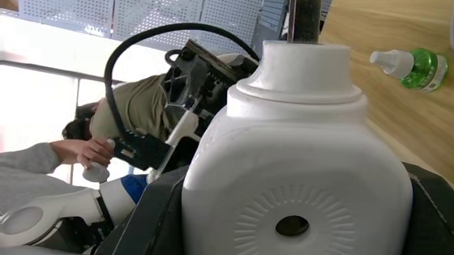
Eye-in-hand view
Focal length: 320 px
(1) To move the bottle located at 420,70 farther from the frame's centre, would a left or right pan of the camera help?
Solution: left
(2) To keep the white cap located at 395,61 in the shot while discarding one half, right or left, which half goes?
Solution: left
